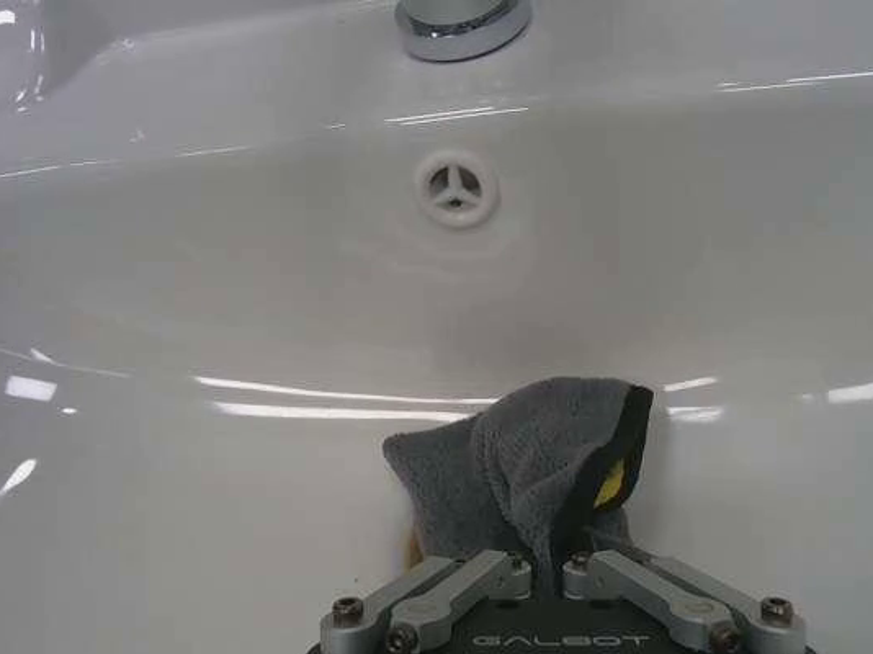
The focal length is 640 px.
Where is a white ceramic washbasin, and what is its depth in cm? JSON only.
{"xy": [767, 208], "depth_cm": 21.1}
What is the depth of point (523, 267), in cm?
23.6
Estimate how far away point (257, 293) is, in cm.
25.6
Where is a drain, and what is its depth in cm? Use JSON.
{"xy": [455, 180], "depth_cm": 21.8}
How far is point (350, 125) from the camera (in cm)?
21.7
